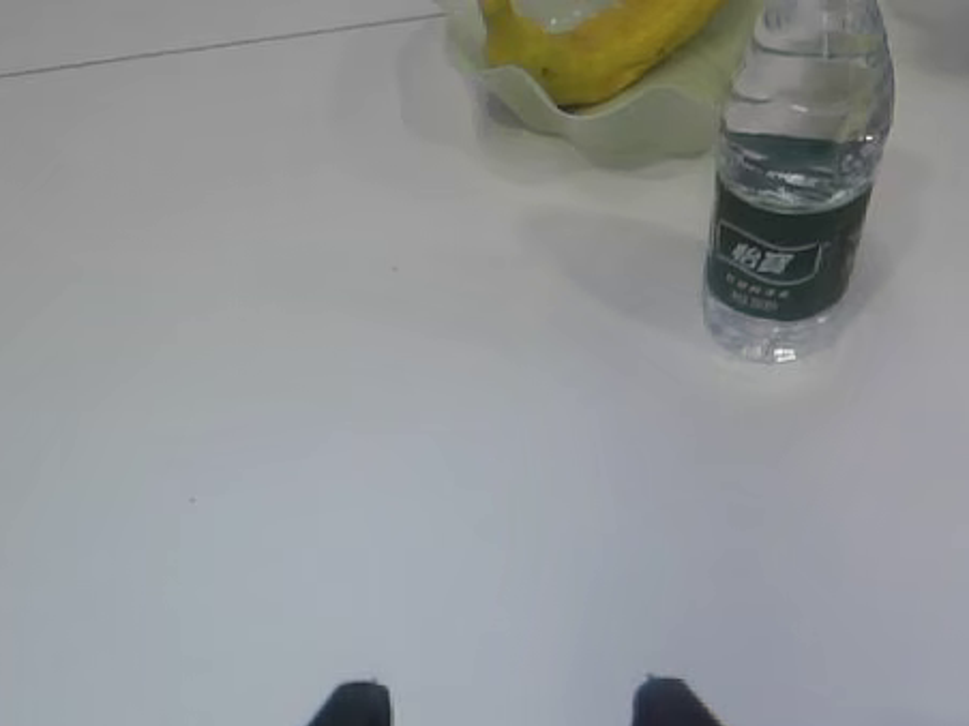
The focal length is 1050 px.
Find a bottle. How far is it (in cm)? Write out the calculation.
Location: (811, 106)
Endpoints: (716, 154), (870, 195)
Size in pixels = sqrt((870 - 716)**2 + (195 - 154)**2) = 159 px
True size ~ 5.9 cm
Distance = focal length * true size / size in pixels = 1050 * 5.9 / 159 = 39.0 cm
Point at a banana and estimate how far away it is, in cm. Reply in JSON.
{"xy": [590, 63], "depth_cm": 55.4}
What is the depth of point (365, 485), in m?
0.427
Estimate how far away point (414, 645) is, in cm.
38.1
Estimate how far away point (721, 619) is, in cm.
37.8
